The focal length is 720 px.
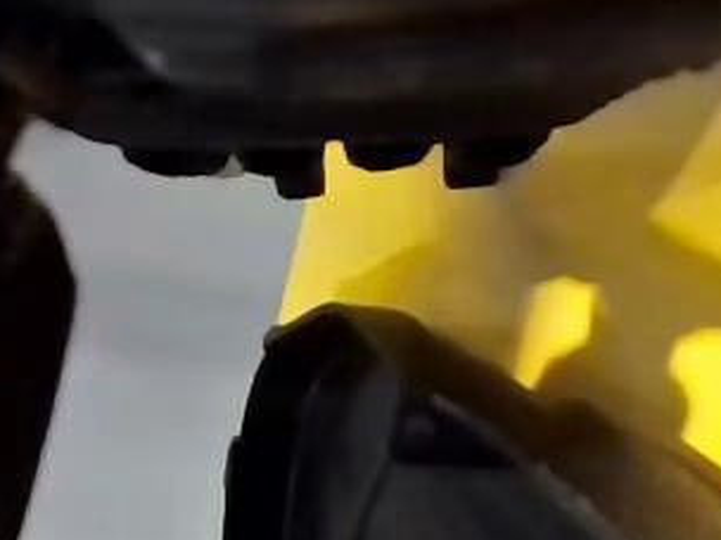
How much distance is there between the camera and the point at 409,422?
0.442ft

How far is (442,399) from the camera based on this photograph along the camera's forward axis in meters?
0.13

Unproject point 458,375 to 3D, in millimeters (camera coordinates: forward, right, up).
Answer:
(141, 19, -21)

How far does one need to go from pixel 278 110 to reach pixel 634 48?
0.03 m

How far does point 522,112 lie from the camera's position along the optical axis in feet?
0.24

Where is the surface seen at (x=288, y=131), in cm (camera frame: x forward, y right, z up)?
(7.4, -0.7, 1.4)

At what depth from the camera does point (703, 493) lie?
110 mm

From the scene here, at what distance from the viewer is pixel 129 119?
2.63 inches

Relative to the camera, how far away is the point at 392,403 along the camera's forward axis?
0.15 meters

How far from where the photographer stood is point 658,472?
120 mm

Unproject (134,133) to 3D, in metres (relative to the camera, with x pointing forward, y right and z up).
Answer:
(0.071, -0.023, 0.014)

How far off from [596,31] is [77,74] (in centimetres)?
4.2

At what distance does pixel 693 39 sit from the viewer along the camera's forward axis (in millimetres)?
66

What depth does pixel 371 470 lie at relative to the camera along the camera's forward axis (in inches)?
6.28

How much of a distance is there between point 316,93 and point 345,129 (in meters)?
0.01
